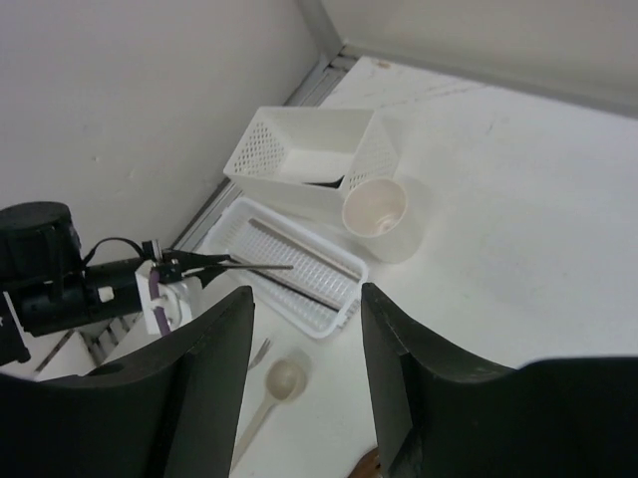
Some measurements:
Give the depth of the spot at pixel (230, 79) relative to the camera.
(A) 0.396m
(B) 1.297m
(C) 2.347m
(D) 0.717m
(D) 0.717m
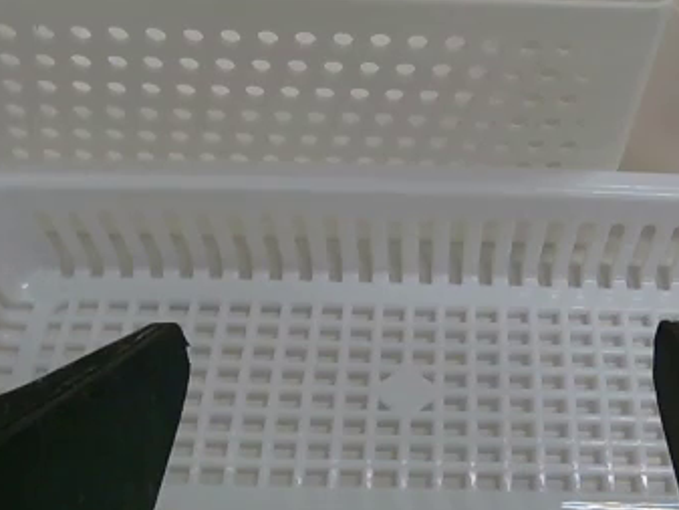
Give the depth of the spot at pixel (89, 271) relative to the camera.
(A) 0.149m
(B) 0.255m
(B) 0.255m
